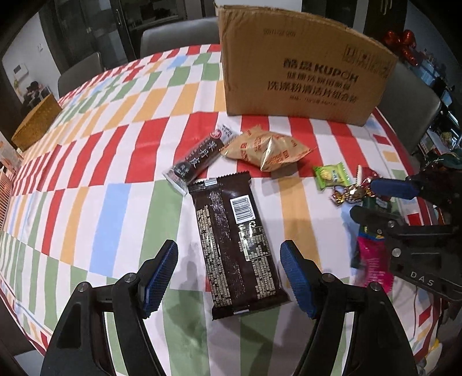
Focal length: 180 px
The cardboard box — depth? Answer in a sentence.

The distance from the camera to the cardboard box is 14.7cm.

Tell me how wide the dark brown bar wrapper at pixel (239, 264) is. Answer in a sentence.

The real-world width of the dark brown bar wrapper at pixel (239, 264) is close to 5.3cm.

Can you measure the cardboard box at pixel (288, 63) to the dark brown bar wrapper at pixel (239, 264)? Answer in a sentence.

The cardboard box at pixel (288, 63) and the dark brown bar wrapper at pixel (239, 264) sit about 20.8cm from each other.

Say the depth of the dark brown bar wrapper at pixel (239, 264). Answer in a sentence.

The camera sees the dark brown bar wrapper at pixel (239, 264) at a depth of 12.9cm.

